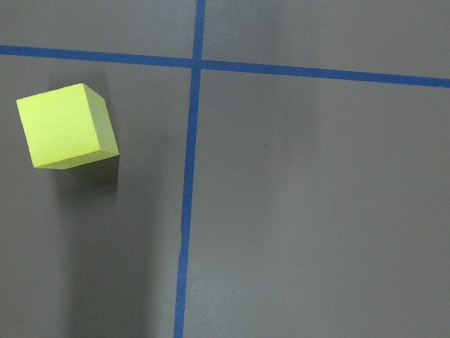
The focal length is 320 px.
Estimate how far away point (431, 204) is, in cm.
35.9
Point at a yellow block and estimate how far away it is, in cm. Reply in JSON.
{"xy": [67, 127], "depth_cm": 28.3}
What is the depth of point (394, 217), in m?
0.356
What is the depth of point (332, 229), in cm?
35.3
